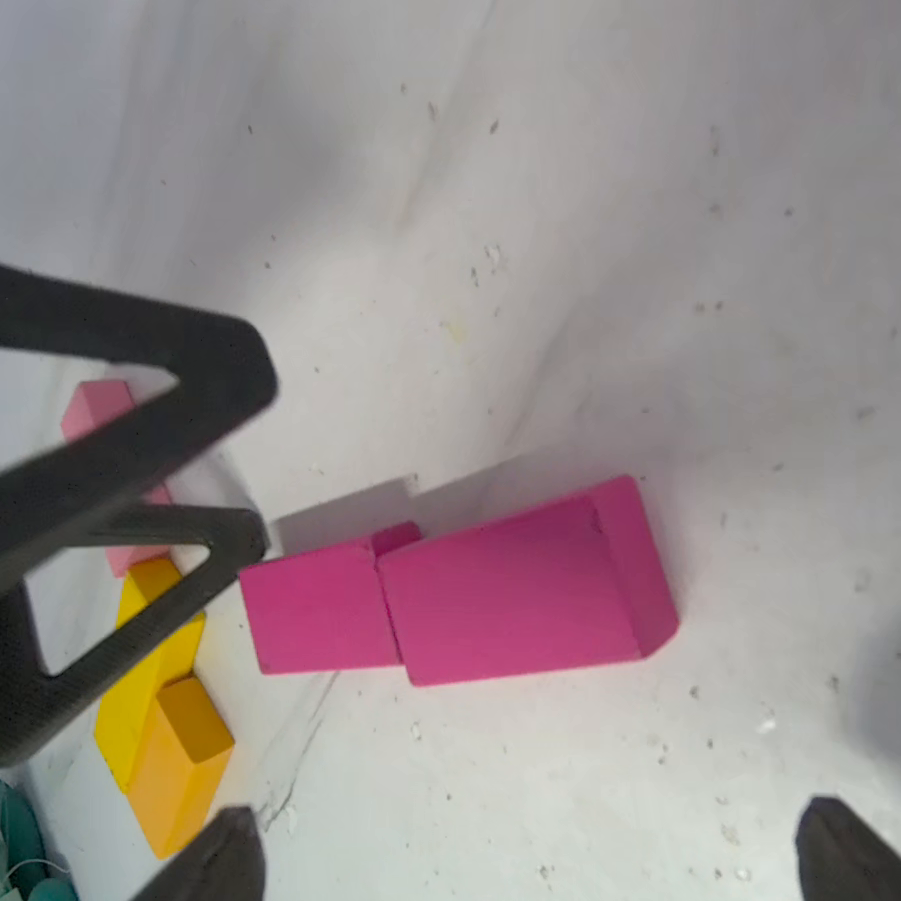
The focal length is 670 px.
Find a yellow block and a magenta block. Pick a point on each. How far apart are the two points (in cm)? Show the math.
Yellow block: at (186, 750), depth ≈ 22.7 cm
Magenta block: at (539, 591), depth ≈ 12.5 cm
Difference across the image ≈ 13.6 cm
Depth difference = 22.7 - 12.5 = 10.2 cm
Straight-line distance = √(difference across the image² + depth difference²) = √(13.6² + 10.2²) = 17.0 cm
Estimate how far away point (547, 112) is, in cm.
12.7
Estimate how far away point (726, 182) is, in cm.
10.9
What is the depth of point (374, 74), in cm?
15.2
